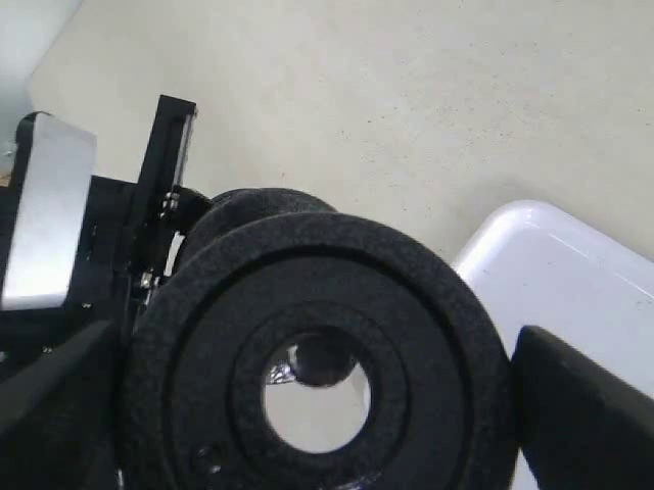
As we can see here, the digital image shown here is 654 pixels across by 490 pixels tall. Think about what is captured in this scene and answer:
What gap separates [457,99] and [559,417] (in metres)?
0.343

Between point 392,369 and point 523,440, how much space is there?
37mm

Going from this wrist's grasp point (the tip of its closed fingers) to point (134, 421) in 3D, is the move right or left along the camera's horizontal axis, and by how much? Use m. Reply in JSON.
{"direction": "left", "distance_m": 0.034}

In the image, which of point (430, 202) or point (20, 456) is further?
point (430, 202)

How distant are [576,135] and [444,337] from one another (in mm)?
300

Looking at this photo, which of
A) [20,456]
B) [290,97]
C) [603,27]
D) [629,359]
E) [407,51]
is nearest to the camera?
[20,456]

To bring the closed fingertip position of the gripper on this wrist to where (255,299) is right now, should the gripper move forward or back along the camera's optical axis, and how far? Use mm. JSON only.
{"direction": "back", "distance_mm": 23}

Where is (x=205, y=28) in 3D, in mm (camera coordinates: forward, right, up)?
(621, -147, 241)

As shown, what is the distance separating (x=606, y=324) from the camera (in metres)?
0.306

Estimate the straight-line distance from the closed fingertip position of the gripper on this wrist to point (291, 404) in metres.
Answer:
0.314

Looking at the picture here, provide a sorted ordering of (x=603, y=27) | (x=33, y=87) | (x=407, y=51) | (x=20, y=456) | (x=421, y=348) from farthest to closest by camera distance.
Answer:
1. (x=33, y=87)
2. (x=407, y=51)
3. (x=603, y=27)
4. (x=421, y=348)
5. (x=20, y=456)

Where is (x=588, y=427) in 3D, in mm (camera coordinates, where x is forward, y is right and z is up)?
(86, 44, -34)

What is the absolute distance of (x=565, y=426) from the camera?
9.3cm

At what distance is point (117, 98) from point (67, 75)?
0.534ft

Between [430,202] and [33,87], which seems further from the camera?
[33,87]

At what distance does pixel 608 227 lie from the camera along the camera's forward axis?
0.321 metres

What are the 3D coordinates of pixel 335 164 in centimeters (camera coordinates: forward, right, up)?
(45.4, 0.9, 5.4)

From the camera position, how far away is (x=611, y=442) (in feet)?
0.261

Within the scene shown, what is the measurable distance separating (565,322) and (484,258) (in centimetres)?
6.4

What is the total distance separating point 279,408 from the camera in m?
0.416

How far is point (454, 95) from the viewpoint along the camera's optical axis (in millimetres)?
407

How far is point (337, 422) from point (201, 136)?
34.4 cm

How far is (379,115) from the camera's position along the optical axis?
0.442 metres

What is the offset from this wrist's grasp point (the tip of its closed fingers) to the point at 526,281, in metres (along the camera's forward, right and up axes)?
(0.217, 0.134, -0.006)

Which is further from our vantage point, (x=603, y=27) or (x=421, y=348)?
(x=603, y=27)

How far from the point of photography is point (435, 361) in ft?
0.325

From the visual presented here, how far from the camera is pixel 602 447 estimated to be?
3.23 inches
